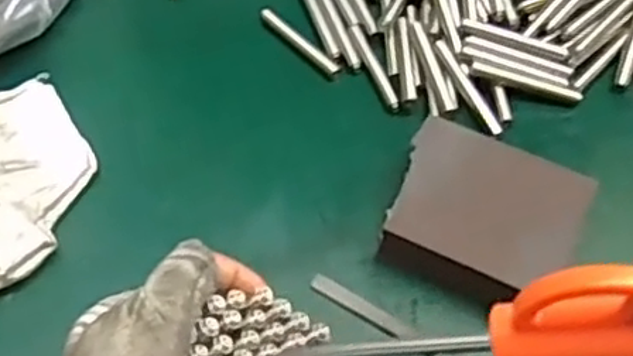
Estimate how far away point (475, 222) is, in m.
0.367
